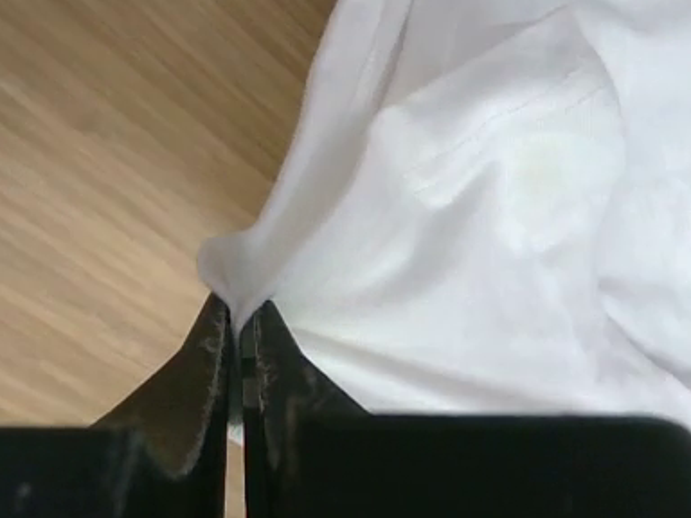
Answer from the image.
[request] How far from pixel 364,69 is pixel 117,378 in cm?
[reply] 12.8 centimeters
[request] Which is further off, pixel 668,81 or pixel 13,295?
[reply] pixel 668,81
[request] What is the depth value of pixel 529,394 in cm?
[reply] 27.1 centimeters
[request] 20 centimeters: is pixel 632,313 farther than that from the camera?
[reply] yes
[request] Range to pixel 117,378 in cm?
[reply] 23.1 centimeters
[request] Pick the nearer of pixel 425,378 and pixel 364,69.
[reply] pixel 364,69
